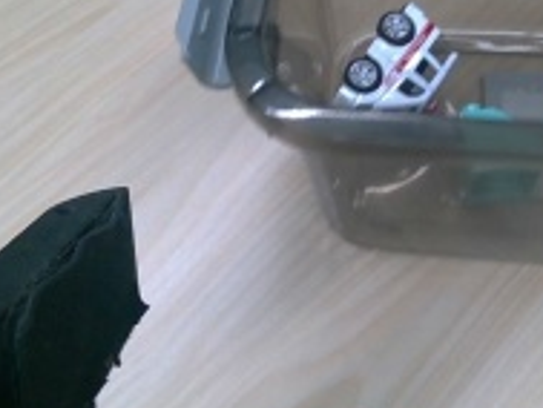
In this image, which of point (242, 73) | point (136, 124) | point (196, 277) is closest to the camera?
point (242, 73)

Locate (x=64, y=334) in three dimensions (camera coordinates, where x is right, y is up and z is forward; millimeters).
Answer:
(-25, -16, 78)

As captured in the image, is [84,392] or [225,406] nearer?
[84,392]

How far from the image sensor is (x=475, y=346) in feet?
0.841

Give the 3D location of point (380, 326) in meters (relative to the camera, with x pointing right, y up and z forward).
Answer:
(0.047, -0.052, 0.266)

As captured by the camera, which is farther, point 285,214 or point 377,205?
point 285,214

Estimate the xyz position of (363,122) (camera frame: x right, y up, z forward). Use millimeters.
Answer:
(24, 21, 159)

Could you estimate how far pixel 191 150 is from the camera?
31.6 cm

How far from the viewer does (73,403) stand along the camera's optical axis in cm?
7.9

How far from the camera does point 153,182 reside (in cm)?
31.1

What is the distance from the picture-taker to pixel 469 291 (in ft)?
0.875

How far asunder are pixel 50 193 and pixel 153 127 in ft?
0.196

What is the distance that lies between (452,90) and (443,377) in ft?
0.468

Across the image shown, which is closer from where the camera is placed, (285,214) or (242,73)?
(242,73)

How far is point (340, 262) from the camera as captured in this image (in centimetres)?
28.0

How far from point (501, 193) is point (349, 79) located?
3.62 inches

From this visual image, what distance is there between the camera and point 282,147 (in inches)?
12.17

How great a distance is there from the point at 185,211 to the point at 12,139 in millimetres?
105

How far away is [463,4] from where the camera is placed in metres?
0.333

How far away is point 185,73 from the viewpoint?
0.337m

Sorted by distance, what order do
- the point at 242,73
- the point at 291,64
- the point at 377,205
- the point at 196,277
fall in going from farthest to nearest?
the point at 196,277, the point at 377,205, the point at 291,64, the point at 242,73

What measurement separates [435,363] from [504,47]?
0.168m

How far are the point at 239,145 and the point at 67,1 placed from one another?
0.149 m
